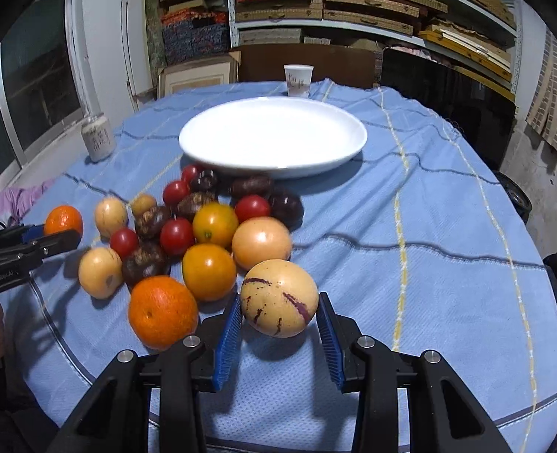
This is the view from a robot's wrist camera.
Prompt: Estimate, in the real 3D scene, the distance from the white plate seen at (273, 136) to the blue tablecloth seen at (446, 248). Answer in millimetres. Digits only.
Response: 267

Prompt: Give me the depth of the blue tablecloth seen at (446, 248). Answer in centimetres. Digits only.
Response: 17.2

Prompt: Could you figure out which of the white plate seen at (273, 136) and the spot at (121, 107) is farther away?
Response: spot at (121, 107)

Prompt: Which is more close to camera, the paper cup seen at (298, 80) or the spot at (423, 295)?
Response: spot at (423, 295)

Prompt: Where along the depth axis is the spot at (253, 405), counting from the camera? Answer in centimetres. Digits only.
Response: 9.7

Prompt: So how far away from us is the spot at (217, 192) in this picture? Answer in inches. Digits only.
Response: 9.1

